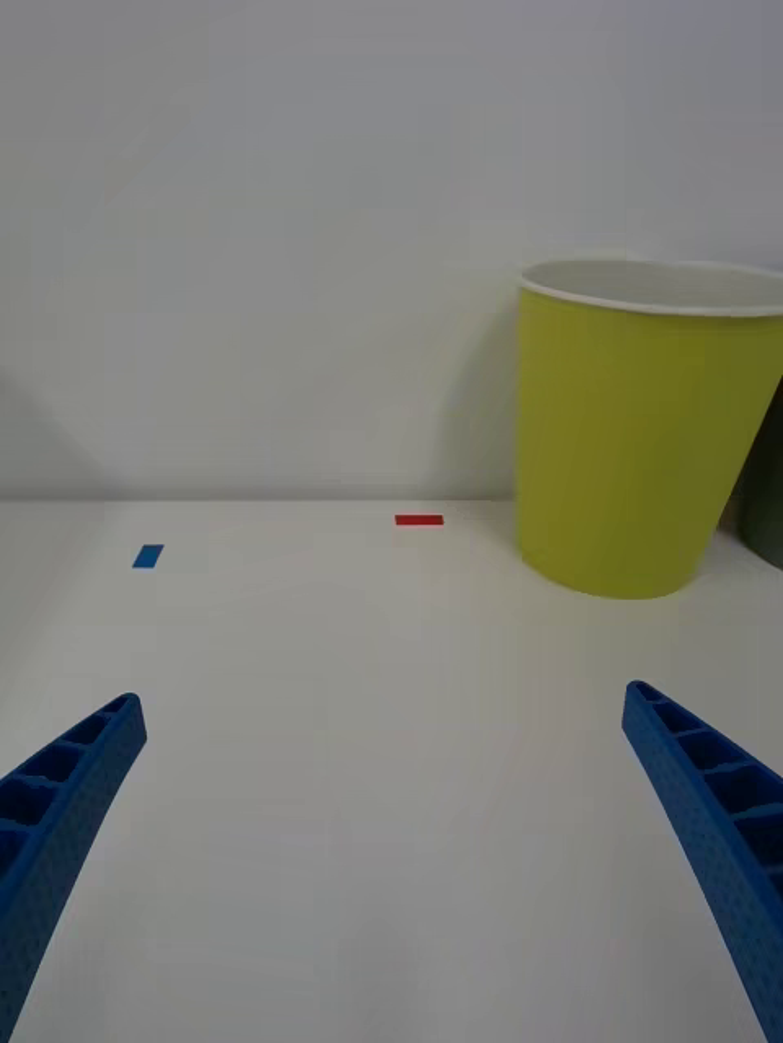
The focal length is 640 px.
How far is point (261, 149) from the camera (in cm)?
49.3
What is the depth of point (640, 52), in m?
0.464
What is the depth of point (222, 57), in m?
0.463
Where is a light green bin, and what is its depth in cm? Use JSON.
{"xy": [637, 432], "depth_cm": 42.8}
